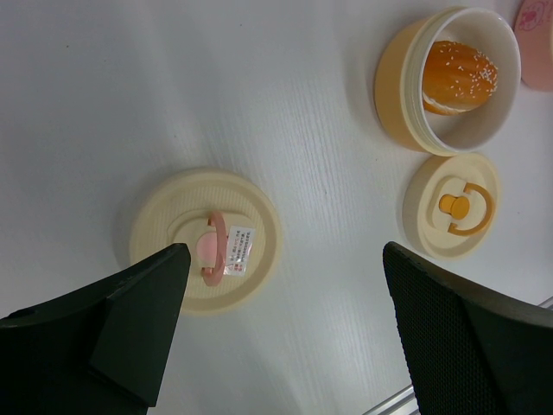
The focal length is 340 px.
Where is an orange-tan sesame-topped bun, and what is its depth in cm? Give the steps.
Position in the image: (460, 77)
Edge pixels: (460, 43), (460, 112)
Span in pixels = 112 - 43 = 69 px
Real span ≈ 5.3 cm
Distance = focal length × real span / span in pixels = 340 × 5.3 / 69 = 26.1 cm
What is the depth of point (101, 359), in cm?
8.1
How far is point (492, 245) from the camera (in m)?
0.398
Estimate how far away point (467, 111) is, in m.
0.314
